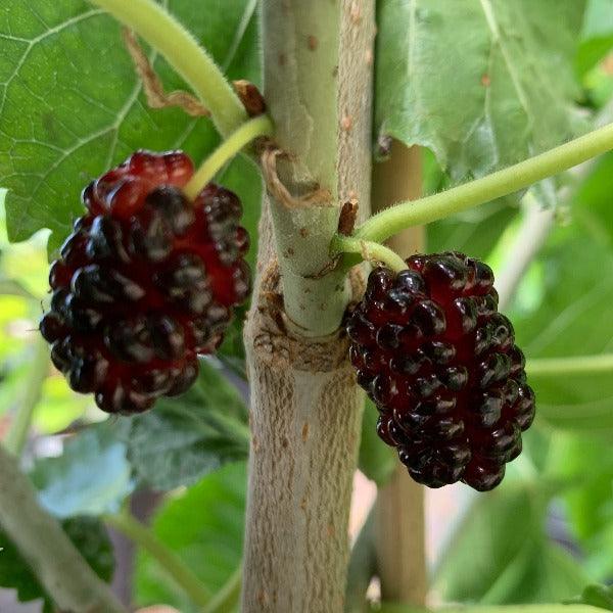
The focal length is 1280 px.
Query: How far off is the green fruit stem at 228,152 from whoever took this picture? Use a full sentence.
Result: Relative to the camera, the green fruit stem at 228,152 sits at a depth of 11.5 centimeters.
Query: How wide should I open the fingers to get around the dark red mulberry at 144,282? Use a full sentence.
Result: To fit around the dark red mulberry at 144,282, the fingers should spread 1.7 centimeters.
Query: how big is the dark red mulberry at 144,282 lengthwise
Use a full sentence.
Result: The object referred to as the dark red mulberry at 144,282 is roughly 2.4 centimeters long.
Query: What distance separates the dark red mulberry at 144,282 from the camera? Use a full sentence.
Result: The scene depth at the dark red mulberry at 144,282 is 11.8 centimeters.
